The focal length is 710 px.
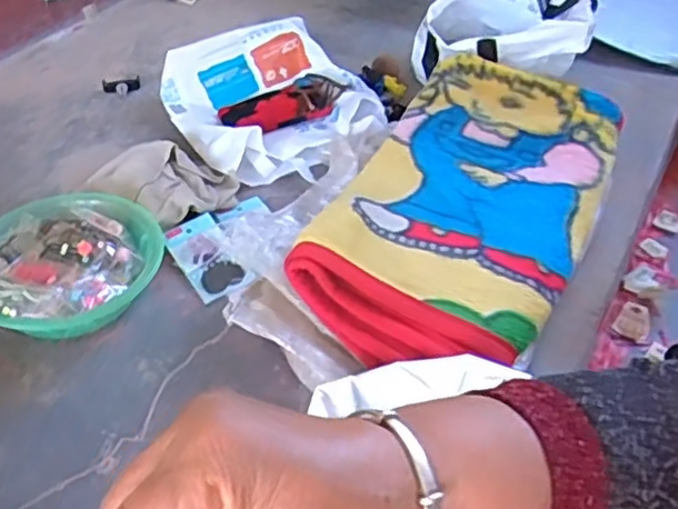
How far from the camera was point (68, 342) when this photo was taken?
837mm

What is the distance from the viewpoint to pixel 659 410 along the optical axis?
1.086ft

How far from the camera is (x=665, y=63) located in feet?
4.624

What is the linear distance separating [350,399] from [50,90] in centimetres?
92.0

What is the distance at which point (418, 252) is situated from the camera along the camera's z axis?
845 millimetres

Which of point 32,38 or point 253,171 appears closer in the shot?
point 253,171

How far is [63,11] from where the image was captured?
1.472m

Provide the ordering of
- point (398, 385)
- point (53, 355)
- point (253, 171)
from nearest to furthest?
point (398, 385), point (53, 355), point (253, 171)

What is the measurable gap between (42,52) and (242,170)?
2.152ft

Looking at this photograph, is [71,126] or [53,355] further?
[71,126]

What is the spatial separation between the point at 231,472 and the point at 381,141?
845 mm

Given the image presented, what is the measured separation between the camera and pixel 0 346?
0.813 metres

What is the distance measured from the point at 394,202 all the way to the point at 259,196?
22.8cm

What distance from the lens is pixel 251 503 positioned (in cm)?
22.7

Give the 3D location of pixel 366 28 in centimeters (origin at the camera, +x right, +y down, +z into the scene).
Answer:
(5.8, -48.8, 151.3)

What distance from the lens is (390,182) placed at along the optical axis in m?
0.960

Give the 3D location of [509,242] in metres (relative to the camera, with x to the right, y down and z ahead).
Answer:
(0.199, -0.016, 0.878)

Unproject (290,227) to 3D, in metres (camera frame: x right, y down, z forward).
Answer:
(-0.062, -0.035, 0.896)

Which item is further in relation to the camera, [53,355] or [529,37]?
[529,37]

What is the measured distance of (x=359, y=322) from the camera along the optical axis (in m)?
0.761

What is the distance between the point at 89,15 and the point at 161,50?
0.861 feet

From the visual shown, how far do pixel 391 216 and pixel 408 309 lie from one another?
0.507ft

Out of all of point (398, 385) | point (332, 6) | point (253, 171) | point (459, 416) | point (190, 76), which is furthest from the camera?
point (332, 6)
